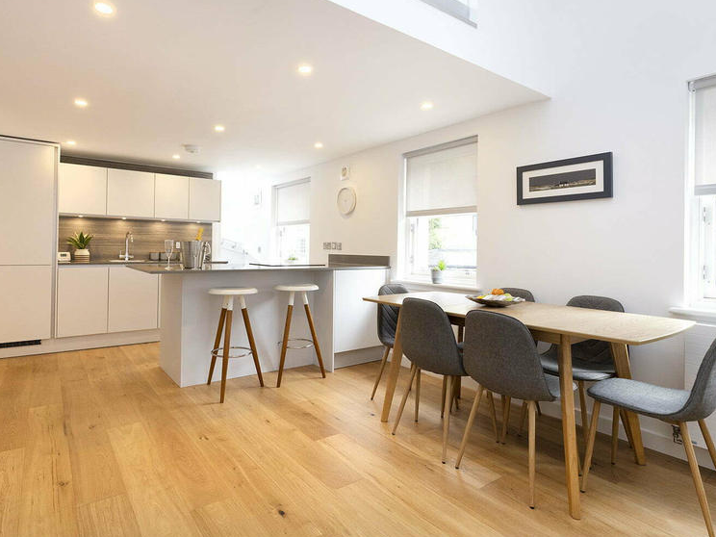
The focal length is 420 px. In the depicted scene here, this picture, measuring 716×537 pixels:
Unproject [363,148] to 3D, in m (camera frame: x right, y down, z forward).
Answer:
(0.05, -1.40, 4.84)

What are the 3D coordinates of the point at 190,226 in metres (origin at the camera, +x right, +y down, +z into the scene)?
(-2.42, -0.60, 5.82)

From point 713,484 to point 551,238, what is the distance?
1656 mm

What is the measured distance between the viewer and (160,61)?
2.48 meters

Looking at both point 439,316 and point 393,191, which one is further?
point 393,191

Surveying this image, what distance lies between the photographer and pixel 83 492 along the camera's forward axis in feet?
6.32

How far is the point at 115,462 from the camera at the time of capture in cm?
221

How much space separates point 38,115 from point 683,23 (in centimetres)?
476

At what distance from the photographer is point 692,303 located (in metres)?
2.61

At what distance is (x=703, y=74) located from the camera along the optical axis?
245 centimetres

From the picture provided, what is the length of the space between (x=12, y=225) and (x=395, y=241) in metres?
3.95

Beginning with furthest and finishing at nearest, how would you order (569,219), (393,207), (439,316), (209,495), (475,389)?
(393,207)
(475,389)
(569,219)
(439,316)
(209,495)

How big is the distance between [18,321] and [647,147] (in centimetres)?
565

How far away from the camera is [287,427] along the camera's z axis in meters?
2.72

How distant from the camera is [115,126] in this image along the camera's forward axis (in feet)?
12.4

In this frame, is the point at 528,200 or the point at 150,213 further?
the point at 150,213

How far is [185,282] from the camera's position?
11.1 feet

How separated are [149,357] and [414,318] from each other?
322 cm

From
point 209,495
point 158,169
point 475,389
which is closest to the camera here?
point 209,495

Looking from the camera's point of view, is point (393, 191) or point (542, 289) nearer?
point (542, 289)

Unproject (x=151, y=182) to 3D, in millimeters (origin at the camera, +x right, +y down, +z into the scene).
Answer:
(-2683, -1118, 5213)

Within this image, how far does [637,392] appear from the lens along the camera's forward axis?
6.93ft

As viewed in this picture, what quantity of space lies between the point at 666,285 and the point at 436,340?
147cm
